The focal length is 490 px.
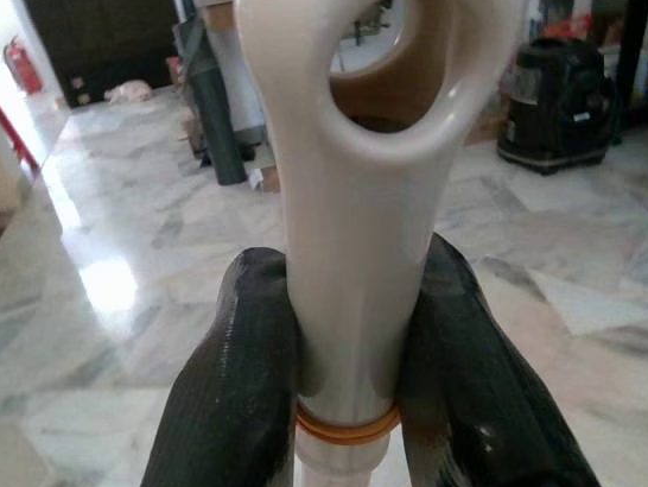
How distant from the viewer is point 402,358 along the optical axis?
8.3cm

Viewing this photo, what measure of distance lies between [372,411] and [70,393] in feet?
3.976

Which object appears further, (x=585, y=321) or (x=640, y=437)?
(x=585, y=321)

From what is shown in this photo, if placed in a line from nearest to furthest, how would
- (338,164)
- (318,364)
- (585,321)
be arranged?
(338,164) → (318,364) → (585,321)

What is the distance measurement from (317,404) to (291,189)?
0.140 feet

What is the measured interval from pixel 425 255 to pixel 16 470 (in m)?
1.166

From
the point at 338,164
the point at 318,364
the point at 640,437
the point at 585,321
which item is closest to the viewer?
the point at 338,164

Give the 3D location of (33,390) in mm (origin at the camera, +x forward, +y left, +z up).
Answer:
(1120, 689, -349)

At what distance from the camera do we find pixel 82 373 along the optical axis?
3.764ft

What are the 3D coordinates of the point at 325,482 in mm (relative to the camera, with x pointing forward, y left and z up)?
(111, 0, -55)

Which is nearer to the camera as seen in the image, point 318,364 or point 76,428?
point 318,364

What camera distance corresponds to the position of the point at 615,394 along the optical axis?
3.077 ft

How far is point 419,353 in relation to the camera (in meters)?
0.077

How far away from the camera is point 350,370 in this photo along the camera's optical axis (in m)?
0.079

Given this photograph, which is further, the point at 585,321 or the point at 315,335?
the point at 585,321

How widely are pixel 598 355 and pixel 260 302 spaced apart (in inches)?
44.17

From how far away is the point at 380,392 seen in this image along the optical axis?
8.5 centimetres

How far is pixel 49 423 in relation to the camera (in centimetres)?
103.2

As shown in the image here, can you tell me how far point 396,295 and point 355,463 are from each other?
0.052 metres

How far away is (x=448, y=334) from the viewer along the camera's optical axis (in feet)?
0.233

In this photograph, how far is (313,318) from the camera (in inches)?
2.91

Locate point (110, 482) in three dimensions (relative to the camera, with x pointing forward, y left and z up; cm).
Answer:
(90.0, 40.4, -45.4)
